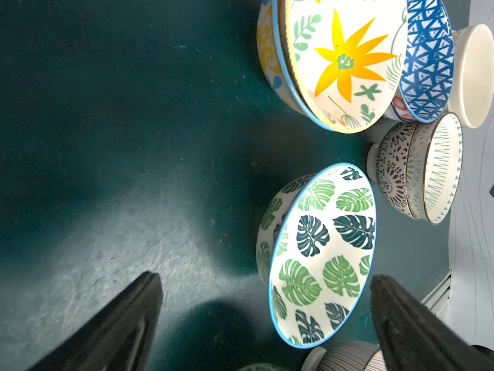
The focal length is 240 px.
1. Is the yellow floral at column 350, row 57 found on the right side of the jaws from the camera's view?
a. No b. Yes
b
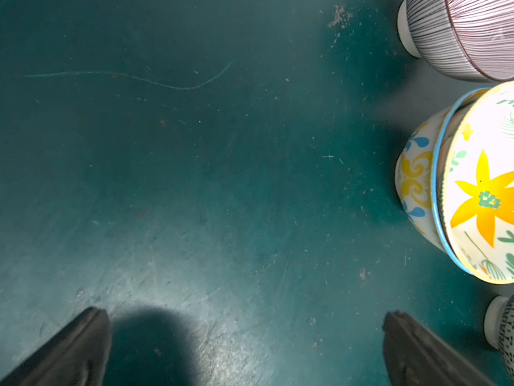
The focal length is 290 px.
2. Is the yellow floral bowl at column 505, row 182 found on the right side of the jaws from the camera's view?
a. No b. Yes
b
